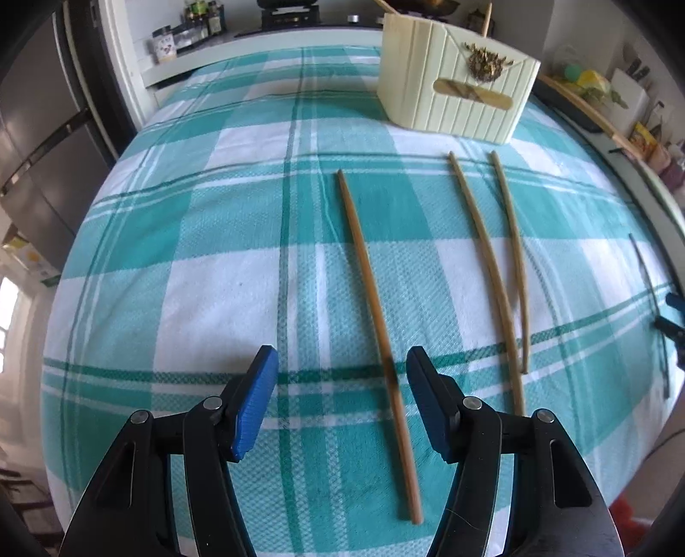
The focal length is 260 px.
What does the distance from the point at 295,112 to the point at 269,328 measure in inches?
9.73

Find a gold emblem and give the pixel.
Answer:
[486, 64]

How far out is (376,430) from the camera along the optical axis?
4.32 inches

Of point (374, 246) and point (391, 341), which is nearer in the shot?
point (391, 341)

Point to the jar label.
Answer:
[165,48]

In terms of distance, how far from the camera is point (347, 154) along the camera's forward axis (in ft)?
0.68

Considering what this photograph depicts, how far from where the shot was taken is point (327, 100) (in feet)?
0.88

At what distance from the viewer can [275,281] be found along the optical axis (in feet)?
0.48

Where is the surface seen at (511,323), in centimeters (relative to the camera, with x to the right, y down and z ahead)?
(10.3, 2.4, 13.4)

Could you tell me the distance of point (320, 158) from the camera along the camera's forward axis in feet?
0.67

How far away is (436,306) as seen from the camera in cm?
14.2

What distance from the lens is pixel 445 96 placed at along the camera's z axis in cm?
19.6

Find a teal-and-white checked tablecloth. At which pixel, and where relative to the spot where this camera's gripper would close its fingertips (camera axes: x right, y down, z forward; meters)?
[214,239], offset (-0.084, -0.064, 0.031)

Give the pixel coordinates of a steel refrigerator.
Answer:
(39,141)

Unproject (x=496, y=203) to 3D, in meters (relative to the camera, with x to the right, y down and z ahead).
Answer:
(0.131, -0.068, 0.187)

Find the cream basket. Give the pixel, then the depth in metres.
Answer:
(458, 92), 0.191 metres

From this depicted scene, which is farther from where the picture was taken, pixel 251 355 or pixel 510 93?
pixel 510 93

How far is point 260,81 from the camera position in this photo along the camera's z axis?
32.1 centimetres

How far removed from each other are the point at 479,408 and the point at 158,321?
0.17 m

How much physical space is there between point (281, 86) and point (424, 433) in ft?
1.40

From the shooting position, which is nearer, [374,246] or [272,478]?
[272,478]

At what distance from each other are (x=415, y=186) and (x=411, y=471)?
190 mm
